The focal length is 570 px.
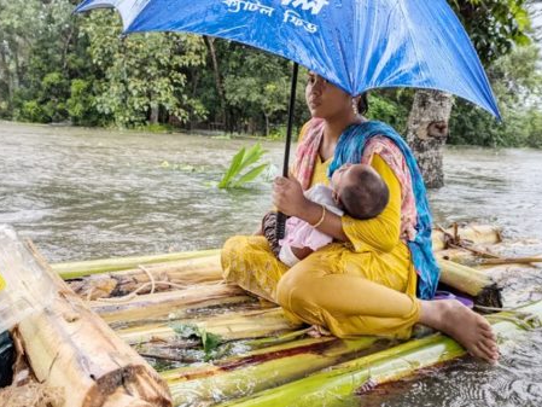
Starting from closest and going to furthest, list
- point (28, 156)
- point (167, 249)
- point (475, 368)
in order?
1. point (475, 368)
2. point (167, 249)
3. point (28, 156)

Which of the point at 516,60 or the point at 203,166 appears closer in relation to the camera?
the point at 203,166

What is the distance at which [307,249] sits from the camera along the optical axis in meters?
2.51

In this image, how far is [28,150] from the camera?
10.6m

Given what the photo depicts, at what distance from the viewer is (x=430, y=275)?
2.59m

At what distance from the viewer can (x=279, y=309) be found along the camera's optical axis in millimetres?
2691

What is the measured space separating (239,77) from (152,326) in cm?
1835

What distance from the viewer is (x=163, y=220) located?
5461mm

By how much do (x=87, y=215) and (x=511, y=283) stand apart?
3.72 metres

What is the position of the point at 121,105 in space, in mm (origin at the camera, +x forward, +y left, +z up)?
(19339, 5093, 3326)

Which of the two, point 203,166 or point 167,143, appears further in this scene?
point 167,143

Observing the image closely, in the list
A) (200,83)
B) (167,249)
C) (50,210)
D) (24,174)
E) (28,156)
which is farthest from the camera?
(200,83)

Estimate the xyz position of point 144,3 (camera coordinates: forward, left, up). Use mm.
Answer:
(2091, 466, 736)

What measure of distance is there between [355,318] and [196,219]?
11.4 feet

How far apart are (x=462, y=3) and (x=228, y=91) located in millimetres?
15077

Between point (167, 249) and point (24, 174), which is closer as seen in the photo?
point (167, 249)

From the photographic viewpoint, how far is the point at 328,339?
7.62ft

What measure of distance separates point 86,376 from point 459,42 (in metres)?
1.78

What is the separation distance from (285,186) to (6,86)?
79.2 ft

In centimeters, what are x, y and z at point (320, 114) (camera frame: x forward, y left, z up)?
(241, -21, 38)

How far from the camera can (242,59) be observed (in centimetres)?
2036

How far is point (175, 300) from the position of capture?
2677mm

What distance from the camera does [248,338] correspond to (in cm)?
238
